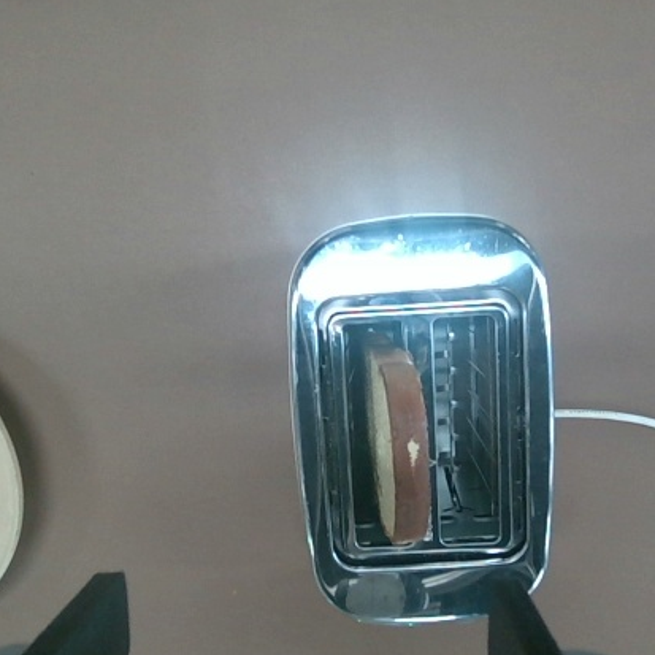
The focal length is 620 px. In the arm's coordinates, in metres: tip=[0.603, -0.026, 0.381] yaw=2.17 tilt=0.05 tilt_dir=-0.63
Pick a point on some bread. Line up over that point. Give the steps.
Bread: pixel (398, 444)
Going straight down, the gripper lands at: (352, 420)
Gap right in the image: about 0.027 m
Gap up in the image: about 0.000 m
Image right, in the arm's axes = (cos(yaw), sin(yaw)) = (cos(2.17), sin(2.17)) = (-0.564, 0.826)
Image up, in the arm's axes = (-sin(yaw), cos(yaw)) = (-0.826, -0.564)
Move = gap right * image right + gap up * image up = 0.027 * (-0.564, 0.826) + 0.000 * (-0.826, -0.564) = (-0.015, 0.022) m
Goal = tip + move = (0.603, -0.026) + (-0.015, 0.022) = (0.588, -0.004) m
Distance to move = sqrt((-0.015)^2 + 0.022^2) = 0.027 m
Lined up already (within 0.02 m)? 0.027 >= 0.02, so no
